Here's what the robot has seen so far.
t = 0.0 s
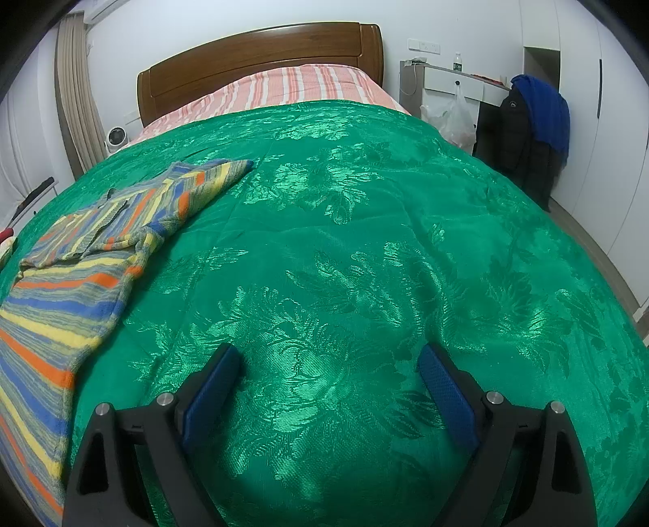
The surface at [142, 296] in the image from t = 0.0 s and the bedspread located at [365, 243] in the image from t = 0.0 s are 14.5 centimeters apart.
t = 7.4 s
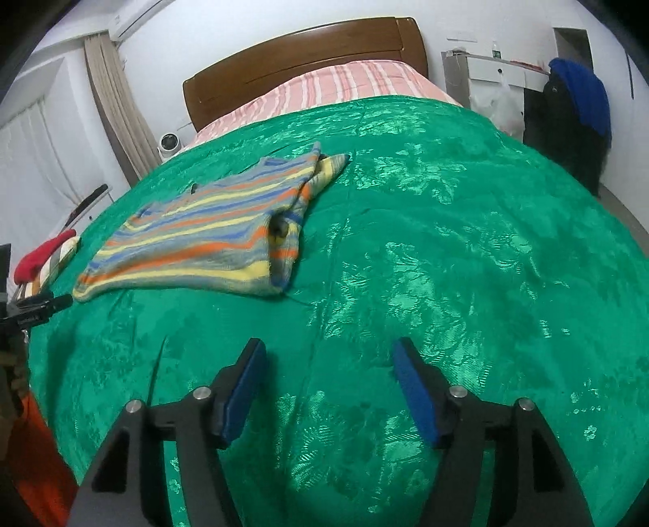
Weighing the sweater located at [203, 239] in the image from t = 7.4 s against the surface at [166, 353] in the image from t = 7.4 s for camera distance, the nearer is the surface at [166, 353] in the image from t = 7.4 s.
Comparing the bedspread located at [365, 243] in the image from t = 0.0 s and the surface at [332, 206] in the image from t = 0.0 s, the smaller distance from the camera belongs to the bedspread located at [365, 243] in the image from t = 0.0 s.
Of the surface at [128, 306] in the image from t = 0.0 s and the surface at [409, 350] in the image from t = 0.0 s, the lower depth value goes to the surface at [409, 350] in the image from t = 0.0 s.
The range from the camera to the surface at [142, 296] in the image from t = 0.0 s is 12.6 centimeters.
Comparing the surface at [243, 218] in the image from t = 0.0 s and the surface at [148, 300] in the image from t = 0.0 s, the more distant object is the surface at [243, 218] in the image from t = 0.0 s.
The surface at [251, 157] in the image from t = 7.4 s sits 45.5 centimeters from the camera.
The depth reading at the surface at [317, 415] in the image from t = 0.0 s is 8.3 centimeters.
